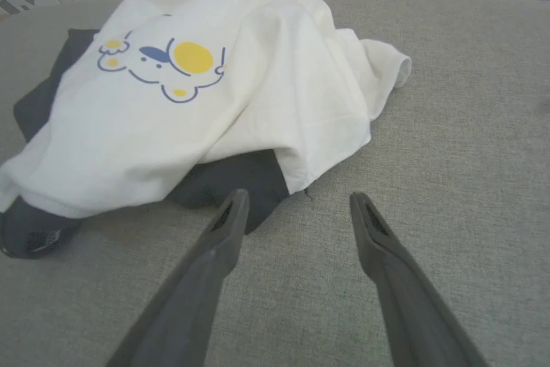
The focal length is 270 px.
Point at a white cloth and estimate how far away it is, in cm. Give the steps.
Location: (218, 73)
Edge pixels: (53, 106), (410, 65)
Apparent size = √((410 − 53)² + (106 − 65)²) = 359 px
Physical size ≈ 22.0 cm
Distance from the camera = focal length × physical size / apparent size = 270 × 22.0 / 359 = 16.5 cm
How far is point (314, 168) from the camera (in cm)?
14.5
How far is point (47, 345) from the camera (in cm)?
14.3
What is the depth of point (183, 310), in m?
0.061
